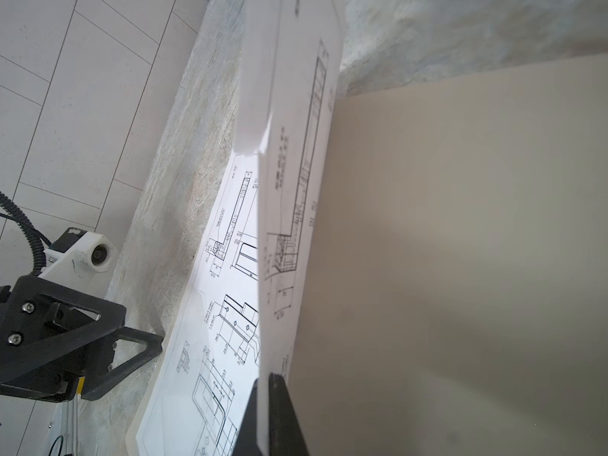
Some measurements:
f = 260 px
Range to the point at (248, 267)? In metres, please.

Looks like 0.172 metres.

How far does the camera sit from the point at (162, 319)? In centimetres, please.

Roughly 24.8 centimetres.

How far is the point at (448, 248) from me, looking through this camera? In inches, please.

Approximately 3.9 inches.

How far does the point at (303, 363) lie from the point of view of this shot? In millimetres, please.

I'd estimate 124 millimetres.

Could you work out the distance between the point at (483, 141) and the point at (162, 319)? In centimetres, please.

Around 28.4 centimetres, point to point.

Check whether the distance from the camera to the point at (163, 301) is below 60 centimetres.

yes

